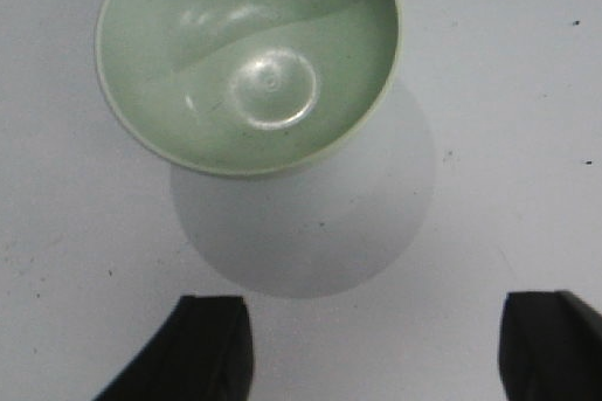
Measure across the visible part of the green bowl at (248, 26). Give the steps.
Physical span ≈ 13.6 cm
Edges: (96, 45), (398, 45)
Span in the image = 398 − 96 = 302 px
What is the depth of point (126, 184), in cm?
29.7
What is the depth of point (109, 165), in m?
0.30
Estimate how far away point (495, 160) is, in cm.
30.1
